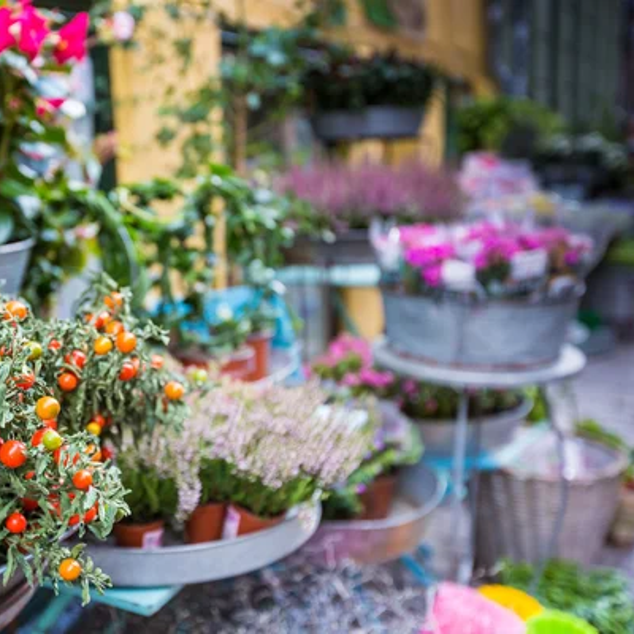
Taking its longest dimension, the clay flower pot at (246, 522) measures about 0.10 metres.
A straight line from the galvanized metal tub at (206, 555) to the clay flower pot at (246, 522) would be 0.10 metres long.
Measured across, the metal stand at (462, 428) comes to 0.46 metres.
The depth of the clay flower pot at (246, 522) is 1.93 metres.
